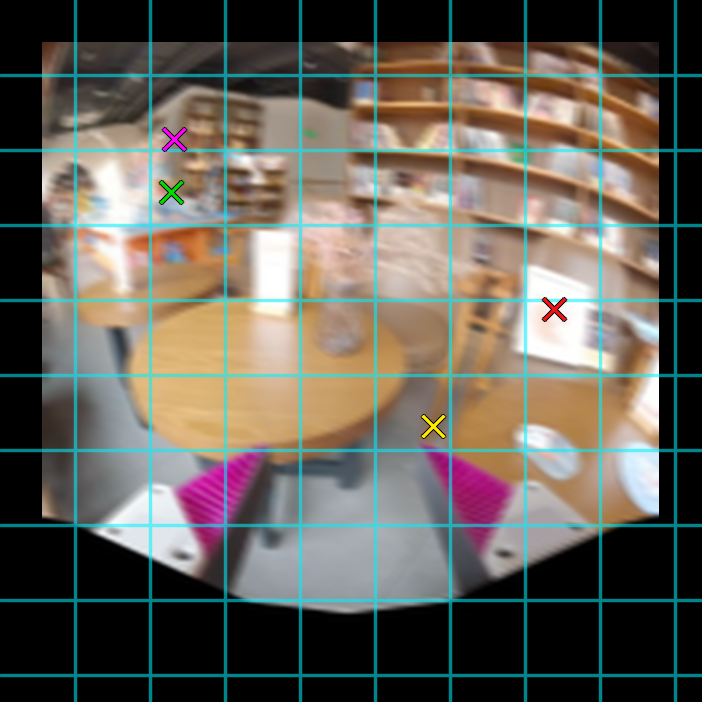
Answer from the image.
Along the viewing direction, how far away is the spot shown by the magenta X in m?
approximately 3.58 meters
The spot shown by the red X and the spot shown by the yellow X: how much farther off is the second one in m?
approximately 0.27 meters
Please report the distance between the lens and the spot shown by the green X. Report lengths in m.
approximately 2.30 meters
